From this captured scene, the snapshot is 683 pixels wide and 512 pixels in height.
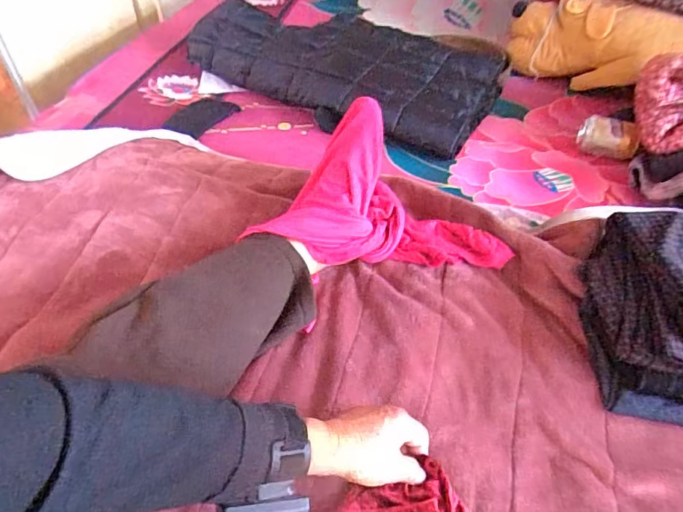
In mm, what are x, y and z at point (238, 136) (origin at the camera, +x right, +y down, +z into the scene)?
(-195, -227, 918)

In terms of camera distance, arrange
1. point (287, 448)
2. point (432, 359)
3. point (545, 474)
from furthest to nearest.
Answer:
point (432, 359)
point (545, 474)
point (287, 448)

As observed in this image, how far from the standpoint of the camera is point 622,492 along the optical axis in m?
0.472

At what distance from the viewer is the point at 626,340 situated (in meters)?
0.519

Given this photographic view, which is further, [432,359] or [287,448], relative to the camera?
[432,359]

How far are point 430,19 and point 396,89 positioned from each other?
0.531 metres

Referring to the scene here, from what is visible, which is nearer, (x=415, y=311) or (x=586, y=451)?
(x=586, y=451)

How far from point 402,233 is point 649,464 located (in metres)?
0.373

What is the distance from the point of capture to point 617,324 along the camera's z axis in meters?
0.531

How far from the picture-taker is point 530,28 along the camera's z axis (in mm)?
1067

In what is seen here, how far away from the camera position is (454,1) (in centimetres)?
127.9

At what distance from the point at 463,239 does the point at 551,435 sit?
259 mm

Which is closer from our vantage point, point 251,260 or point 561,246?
point 251,260

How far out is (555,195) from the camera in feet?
2.713

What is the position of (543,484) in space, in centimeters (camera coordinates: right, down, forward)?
(19.7, 22.3, 47.3)

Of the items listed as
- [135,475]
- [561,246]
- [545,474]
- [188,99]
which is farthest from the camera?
[188,99]

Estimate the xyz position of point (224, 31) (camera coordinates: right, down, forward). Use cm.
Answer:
(-24.4, -46.9, 101.2)

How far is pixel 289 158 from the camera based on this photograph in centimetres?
88.1

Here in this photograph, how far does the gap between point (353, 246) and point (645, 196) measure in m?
0.512

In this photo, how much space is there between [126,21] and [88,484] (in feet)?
5.089

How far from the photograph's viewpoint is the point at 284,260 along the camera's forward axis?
0.584m

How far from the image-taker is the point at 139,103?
0.987 metres

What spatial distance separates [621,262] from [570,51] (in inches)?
26.10
